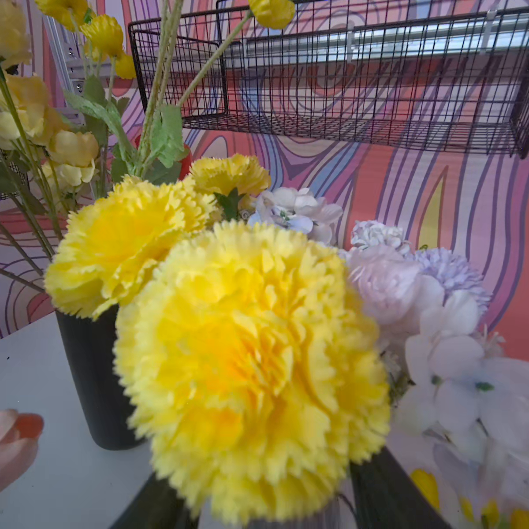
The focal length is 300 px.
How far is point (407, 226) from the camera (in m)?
0.427
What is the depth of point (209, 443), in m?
0.055
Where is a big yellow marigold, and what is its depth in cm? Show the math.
Position in the image: (237, 171)
Edges: (194, 161), (267, 188)
Span in pixels = √((267 − 194)² + (188 − 161)²) = 78 px
Real span ≈ 6.3 cm
Depth = focal length × real span ÷ span in pixels = 300 × 6.3 ÷ 78 = 24.2 cm
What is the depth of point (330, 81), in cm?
40.8
